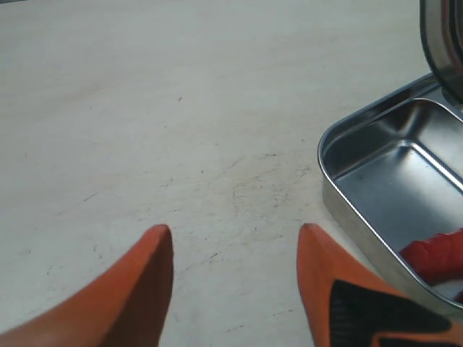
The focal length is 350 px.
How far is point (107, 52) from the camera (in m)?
0.43
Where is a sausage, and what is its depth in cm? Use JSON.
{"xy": [435, 258], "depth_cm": 23.8}
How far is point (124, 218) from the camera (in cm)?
30.4
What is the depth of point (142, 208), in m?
0.31
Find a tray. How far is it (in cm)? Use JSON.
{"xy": [391, 158], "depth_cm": 31.8}
